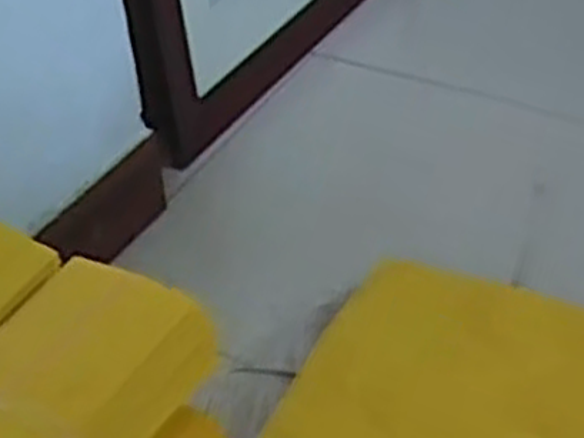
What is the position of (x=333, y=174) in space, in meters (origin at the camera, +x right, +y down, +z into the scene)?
(0.061, -0.064, 1.504)

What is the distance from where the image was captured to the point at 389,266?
3.582ft

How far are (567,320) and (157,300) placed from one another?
0.448 m

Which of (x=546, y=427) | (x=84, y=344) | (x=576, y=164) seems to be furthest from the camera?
(x=576, y=164)

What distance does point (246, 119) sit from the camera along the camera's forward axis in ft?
4.713

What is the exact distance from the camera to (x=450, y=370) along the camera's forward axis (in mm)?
1006

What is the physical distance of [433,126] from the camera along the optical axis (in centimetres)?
147.7

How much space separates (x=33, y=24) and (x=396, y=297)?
477mm

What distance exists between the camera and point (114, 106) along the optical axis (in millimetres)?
1176

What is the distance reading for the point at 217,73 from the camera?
53.98 inches

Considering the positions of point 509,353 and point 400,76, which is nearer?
point 509,353

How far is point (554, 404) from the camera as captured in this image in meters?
0.976

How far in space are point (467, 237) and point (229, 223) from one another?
13.82 inches

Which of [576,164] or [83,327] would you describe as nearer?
[83,327]

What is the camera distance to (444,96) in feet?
4.813

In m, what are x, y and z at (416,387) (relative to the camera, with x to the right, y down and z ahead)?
(0.122, 0.165, 1.000)

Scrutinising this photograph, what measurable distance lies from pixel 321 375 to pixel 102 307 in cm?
27.5

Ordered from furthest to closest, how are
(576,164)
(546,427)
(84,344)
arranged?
(576,164), (546,427), (84,344)

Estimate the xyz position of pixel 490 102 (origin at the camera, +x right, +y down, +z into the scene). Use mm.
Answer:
(277, -163, 1434)

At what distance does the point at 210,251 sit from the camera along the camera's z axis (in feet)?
4.773

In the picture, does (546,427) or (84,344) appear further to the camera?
(546,427)

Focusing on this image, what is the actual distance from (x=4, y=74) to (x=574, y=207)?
0.800 m

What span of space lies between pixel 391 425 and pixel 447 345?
0.320ft
